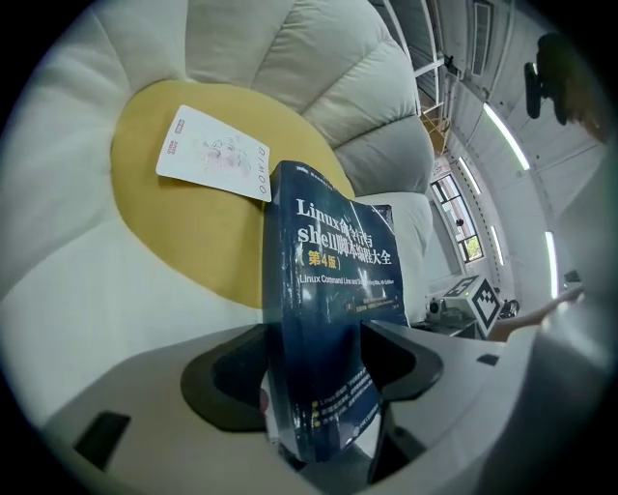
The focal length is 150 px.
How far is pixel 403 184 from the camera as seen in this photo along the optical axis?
32.2 centimetres

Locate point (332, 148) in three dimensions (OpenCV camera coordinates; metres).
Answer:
(0.052, -0.246, 0.308)

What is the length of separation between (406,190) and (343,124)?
0.754 feet

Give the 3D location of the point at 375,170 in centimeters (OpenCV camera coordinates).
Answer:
(15.5, -19.3, 31.1)

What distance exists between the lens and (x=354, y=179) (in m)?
0.320

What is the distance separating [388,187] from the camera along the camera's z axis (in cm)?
32.6

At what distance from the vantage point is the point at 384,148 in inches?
11.41

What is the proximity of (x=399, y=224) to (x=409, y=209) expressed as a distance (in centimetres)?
7.0

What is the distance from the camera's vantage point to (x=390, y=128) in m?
0.270

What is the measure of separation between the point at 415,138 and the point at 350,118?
0.609 feet

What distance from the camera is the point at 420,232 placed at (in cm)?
27.3

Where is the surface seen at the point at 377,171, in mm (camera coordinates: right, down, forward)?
(160, -191, 312)

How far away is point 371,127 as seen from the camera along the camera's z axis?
273mm

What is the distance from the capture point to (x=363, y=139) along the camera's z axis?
29.1 cm

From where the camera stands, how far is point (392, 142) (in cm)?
28.3
